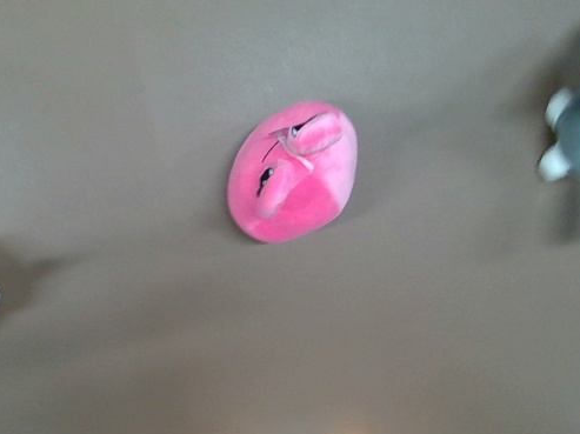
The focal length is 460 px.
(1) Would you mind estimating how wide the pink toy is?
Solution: 18 cm.
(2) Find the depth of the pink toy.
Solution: 50 cm.
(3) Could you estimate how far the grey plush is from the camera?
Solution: 57 cm.
